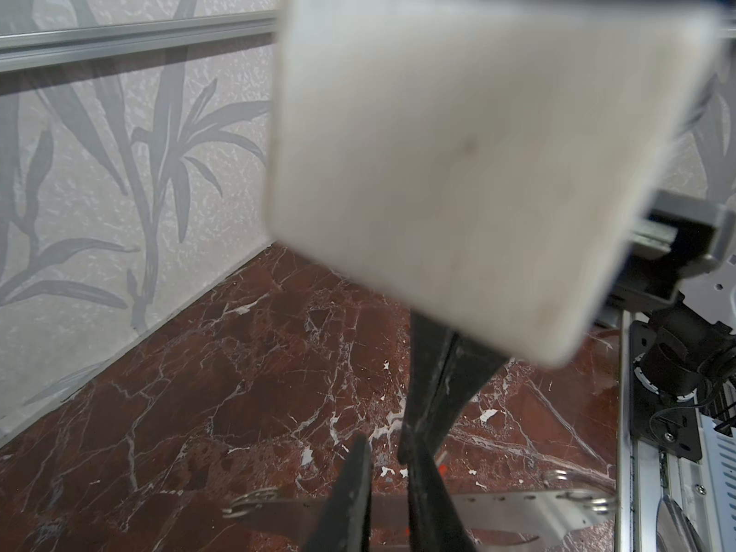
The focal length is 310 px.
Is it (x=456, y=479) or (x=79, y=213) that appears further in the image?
(x=79, y=213)

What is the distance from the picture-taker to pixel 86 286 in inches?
20.34

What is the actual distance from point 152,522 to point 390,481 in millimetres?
272

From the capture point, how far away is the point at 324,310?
0.578 m

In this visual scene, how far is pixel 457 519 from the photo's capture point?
2.45 inches

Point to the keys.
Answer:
[513,506]

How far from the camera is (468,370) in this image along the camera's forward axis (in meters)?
0.093

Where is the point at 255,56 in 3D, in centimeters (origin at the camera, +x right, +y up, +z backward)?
(-22.2, 41.1, -63.5)

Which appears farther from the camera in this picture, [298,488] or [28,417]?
[28,417]

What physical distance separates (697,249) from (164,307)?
28.45 inches

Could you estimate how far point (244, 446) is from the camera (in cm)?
41.7

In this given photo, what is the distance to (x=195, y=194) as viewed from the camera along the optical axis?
0.616 m

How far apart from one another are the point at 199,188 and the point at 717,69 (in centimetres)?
87.9

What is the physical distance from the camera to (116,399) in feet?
1.600

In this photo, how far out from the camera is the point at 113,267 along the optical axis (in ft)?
1.770

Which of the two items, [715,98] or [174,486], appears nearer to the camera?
[174,486]

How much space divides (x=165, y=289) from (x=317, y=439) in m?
0.415

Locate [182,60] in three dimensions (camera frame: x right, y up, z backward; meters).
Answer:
(-0.304, 0.333, -0.534)
